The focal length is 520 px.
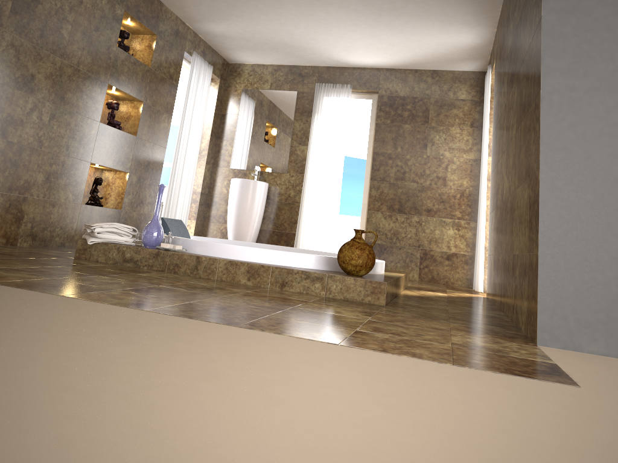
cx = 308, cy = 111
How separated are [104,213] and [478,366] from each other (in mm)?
3952

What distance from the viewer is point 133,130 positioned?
5136 millimetres

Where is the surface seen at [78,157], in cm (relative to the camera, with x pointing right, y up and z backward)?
(-191, -38, -433)

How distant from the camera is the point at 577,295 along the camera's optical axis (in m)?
2.09

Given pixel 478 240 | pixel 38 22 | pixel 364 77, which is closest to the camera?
pixel 38 22

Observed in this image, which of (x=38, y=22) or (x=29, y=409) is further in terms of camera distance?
(x=38, y=22)

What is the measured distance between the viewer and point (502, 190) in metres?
3.71

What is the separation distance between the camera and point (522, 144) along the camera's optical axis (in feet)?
9.17

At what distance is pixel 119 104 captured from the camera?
494 cm

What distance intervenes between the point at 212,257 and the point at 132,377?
2.18 metres

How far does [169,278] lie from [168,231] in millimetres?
1360

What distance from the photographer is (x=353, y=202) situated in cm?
2186

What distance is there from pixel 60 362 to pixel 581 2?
2420mm

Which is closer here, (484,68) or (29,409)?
(29,409)

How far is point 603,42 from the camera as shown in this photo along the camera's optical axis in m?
2.32

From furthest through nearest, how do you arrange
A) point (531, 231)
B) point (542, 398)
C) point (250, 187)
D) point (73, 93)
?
point (250, 187) → point (73, 93) → point (531, 231) → point (542, 398)

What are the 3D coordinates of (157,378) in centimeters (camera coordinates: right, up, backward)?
(-29, -52, -101)

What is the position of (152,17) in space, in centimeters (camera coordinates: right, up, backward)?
(-158, 96, -527)

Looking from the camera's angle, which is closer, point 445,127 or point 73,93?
point 73,93

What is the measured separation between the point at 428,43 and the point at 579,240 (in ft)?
12.2

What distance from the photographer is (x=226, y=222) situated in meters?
6.54

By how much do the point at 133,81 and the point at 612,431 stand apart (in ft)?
15.4

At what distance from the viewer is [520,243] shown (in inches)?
105
